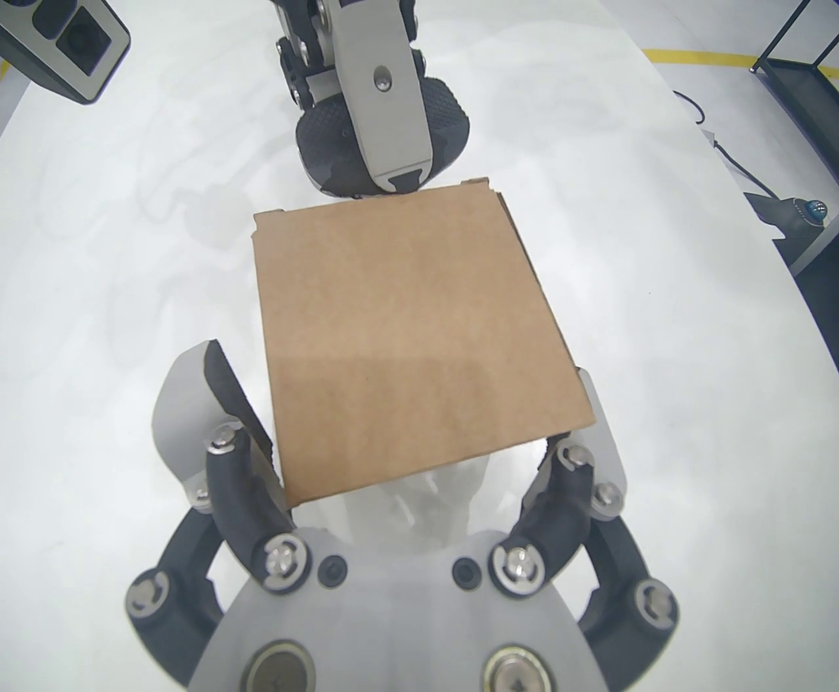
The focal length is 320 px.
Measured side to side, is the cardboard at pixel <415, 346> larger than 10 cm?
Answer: No
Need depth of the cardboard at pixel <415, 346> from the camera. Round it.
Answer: I'd say 9 cm.
